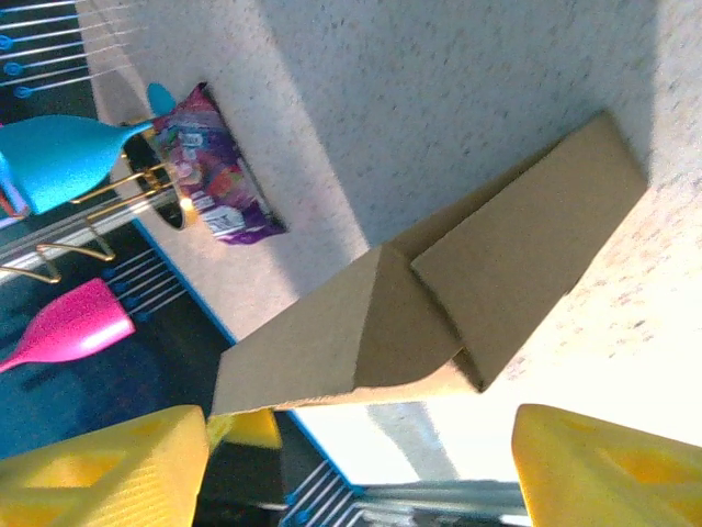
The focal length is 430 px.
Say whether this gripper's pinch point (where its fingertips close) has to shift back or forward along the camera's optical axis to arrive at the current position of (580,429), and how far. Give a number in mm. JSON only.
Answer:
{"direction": "back", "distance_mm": 17}

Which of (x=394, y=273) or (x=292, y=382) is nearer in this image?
(x=394, y=273)

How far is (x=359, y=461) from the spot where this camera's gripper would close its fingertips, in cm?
62.1

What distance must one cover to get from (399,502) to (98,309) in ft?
1.612

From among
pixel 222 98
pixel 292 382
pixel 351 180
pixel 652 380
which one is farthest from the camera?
pixel 222 98

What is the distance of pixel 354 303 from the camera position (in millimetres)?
119

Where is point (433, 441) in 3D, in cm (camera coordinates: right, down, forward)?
(8.6, 18.5, 45.5)

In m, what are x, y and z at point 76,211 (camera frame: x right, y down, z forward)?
(-0.514, -0.105, 0.792)

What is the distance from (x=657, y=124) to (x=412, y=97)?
0.408ft

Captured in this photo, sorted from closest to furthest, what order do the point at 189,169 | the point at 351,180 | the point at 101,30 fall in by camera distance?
1. the point at 351,180
2. the point at 189,169
3. the point at 101,30

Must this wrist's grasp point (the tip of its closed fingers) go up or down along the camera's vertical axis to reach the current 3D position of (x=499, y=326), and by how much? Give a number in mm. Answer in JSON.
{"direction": "up", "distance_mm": 18}

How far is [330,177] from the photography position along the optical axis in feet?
1.121

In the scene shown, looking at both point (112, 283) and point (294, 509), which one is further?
point (112, 283)

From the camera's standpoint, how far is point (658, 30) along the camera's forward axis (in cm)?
16.0

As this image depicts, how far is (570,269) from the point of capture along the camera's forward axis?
0.479 feet

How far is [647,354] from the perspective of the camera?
9.11 inches

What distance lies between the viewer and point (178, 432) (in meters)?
0.080

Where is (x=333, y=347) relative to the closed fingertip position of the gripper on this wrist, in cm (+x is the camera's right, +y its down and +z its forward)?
(-0.7, -1.2, 2.7)

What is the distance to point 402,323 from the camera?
4.39 inches

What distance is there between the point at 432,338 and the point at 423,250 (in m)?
0.025

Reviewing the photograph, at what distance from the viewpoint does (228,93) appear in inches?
14.90

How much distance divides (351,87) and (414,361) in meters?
0.220

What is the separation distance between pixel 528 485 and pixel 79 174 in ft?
1.521

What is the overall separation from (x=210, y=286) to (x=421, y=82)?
56.5 centimetres

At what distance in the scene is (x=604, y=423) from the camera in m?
0.078

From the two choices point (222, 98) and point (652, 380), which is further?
point (222, 98)

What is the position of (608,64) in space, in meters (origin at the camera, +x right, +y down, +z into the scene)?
(0.106, -0.084, 0.176)
